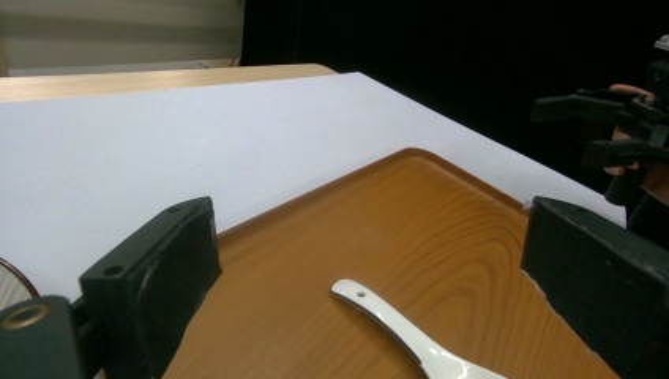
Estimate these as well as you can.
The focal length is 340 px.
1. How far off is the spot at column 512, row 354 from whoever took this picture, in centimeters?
21.9 centimetres
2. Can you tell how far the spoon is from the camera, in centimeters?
19.3 centimetres
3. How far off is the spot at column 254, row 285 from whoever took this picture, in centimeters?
20.9 centimetres
